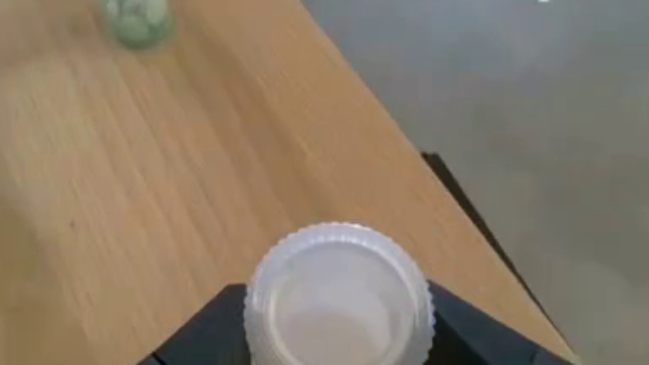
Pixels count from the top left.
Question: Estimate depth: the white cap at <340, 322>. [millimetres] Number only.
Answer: 84

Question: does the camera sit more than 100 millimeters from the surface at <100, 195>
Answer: yes

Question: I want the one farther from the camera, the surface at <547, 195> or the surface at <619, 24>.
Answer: surface at <619, 24>

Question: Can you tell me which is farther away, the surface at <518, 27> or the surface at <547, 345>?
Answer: surface at <518, 27>

